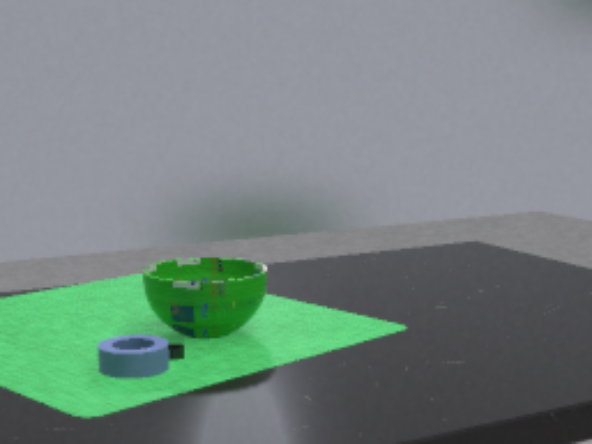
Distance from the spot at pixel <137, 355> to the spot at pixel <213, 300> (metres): 0.097
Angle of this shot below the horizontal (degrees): 9
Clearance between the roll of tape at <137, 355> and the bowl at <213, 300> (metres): 0.041
